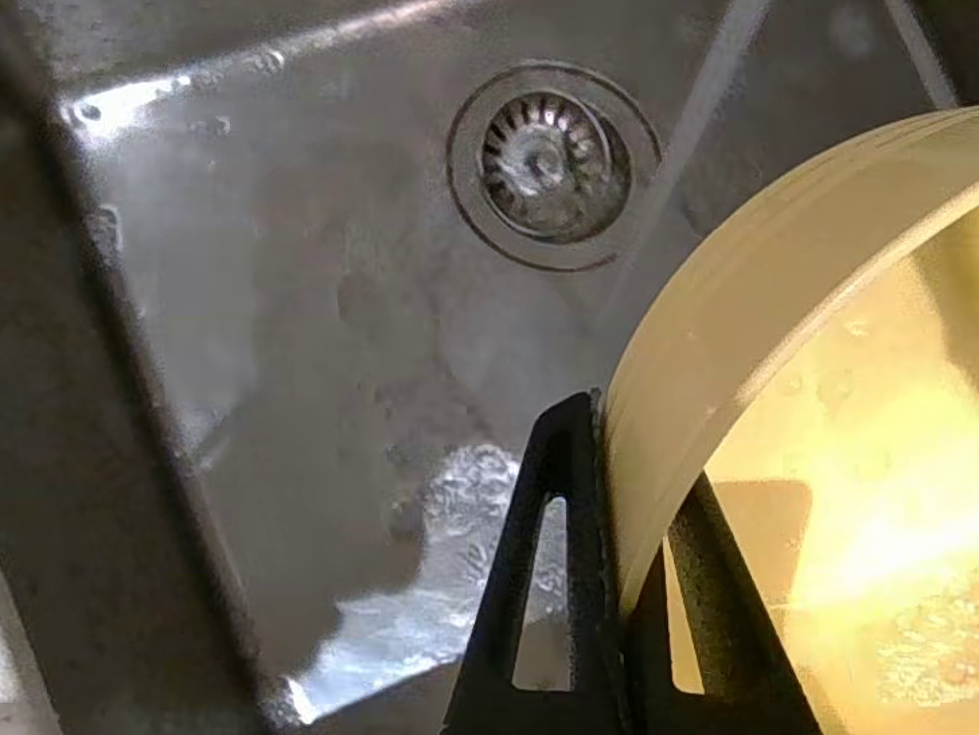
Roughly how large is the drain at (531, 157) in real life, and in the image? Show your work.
Actual size ≈ 10.3 cm
Edges: (453, 124), (630, 199)
Size in the image = √((630 - 453)² + (199 - 124)²) = 192 px
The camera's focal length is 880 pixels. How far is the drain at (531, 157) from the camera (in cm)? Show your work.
Distance from the camera = focal length · actual size / size in the image = 880 · 10.3 / 192 = 47.2 cm
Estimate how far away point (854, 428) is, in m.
0.160
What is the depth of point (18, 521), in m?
0.234
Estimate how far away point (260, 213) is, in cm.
44.8
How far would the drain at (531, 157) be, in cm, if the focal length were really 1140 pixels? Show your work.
Distance from the camera = focal length · actual size / size in the image = 1140 · 10.3 / 192 = 61.2 cm
